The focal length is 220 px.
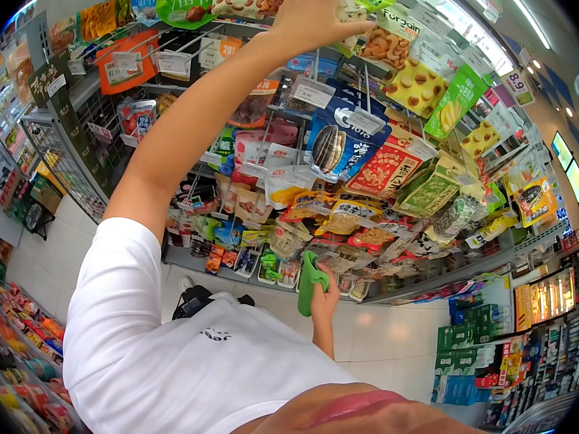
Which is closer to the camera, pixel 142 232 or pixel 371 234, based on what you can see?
pixel 142 232

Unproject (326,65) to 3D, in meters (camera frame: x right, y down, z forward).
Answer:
(0.084, -0.346, 0.417)

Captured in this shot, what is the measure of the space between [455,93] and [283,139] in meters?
0.480

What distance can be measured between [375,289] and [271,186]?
53.22 inches

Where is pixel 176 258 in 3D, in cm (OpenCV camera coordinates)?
(-76.1, 27.9, 134.3)

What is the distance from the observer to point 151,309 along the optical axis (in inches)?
7.41

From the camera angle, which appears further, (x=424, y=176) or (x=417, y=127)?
(x=424, y=176)

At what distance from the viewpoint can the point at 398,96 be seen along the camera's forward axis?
36.2cm

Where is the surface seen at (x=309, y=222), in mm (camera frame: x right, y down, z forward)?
(78, 21, 863)

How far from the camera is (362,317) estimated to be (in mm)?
1660

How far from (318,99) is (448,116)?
0.298 m

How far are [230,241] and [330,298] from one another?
779 mm

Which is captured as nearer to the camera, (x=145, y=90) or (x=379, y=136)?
(x=379, y=136)

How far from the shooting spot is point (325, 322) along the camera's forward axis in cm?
46.0

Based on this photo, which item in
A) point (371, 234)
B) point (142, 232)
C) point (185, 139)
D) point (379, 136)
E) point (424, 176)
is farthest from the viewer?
point (371, 234)

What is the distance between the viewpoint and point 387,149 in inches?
17.57

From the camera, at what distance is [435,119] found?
1.173 ft

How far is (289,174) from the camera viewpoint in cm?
49.7

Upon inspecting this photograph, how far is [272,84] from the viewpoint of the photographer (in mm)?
380

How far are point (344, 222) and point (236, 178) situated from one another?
1.337 ft

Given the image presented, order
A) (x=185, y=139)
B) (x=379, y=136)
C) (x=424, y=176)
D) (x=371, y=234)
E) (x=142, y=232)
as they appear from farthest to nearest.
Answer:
(x=371, y=234) > (x=424, y=176) > (x=379, y=136) > (x=185, y=139) > (x=142, y=232)

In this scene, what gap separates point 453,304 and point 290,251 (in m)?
2.034

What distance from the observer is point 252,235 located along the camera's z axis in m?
1.108
